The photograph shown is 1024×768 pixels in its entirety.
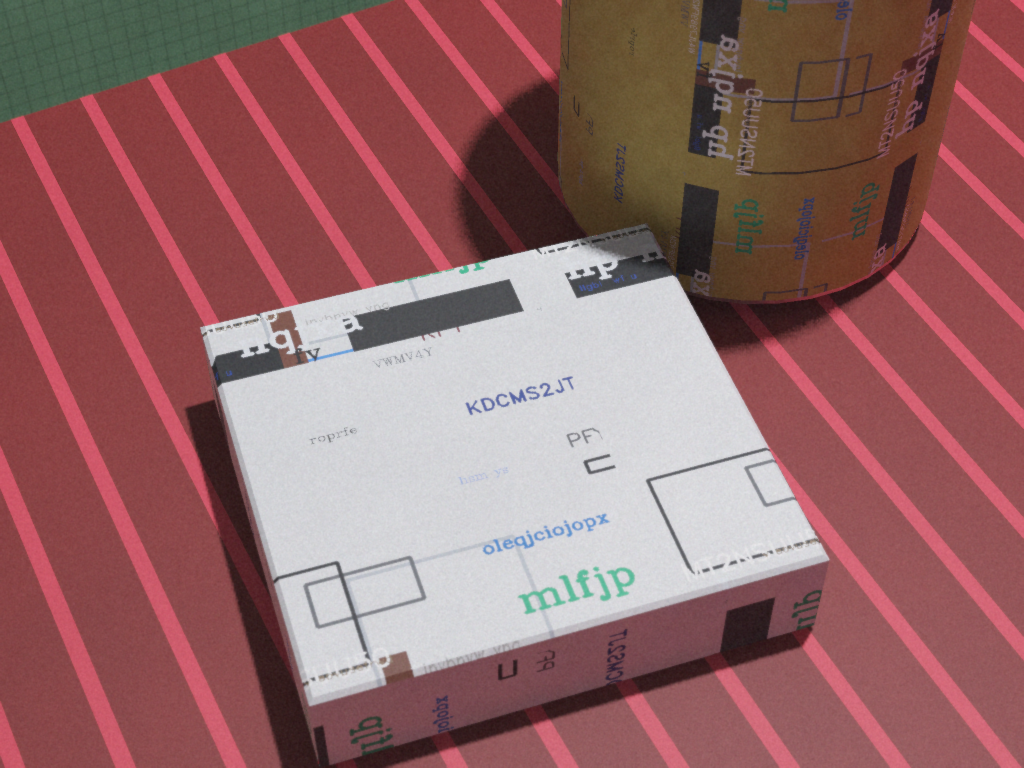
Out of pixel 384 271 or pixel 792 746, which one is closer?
pixel 792 746

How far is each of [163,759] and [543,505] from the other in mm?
71

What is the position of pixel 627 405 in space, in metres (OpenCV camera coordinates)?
(0.019, 0.004, 0.294)

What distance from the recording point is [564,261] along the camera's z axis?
12.43 inches

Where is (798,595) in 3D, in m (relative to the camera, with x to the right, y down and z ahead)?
(0.045, 0.034, 0.279)

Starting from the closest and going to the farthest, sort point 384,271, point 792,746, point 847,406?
point 792,746, point 847,406, point 384,271

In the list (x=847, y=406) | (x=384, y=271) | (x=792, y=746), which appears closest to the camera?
(x=792, y=746)

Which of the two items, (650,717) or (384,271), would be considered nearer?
(650,717)

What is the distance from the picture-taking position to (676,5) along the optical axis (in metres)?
0.286

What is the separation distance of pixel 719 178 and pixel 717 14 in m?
0.035

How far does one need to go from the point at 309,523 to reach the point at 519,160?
0.114m

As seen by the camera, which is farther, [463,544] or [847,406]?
[847,406]

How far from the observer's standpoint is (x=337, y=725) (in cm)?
26.4

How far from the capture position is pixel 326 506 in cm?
28.0

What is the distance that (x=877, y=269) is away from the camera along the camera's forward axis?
0.336 meters

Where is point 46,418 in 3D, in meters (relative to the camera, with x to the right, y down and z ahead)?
(-0.084, 0.006, 0.318)

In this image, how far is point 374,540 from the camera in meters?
0.276

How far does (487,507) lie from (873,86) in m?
0.096

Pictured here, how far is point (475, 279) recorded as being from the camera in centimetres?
31.3

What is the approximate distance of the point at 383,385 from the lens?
11.67 inches

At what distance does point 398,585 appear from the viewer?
0.886 feet

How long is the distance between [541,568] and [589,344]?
0.047 metres

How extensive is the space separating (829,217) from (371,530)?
0.103m
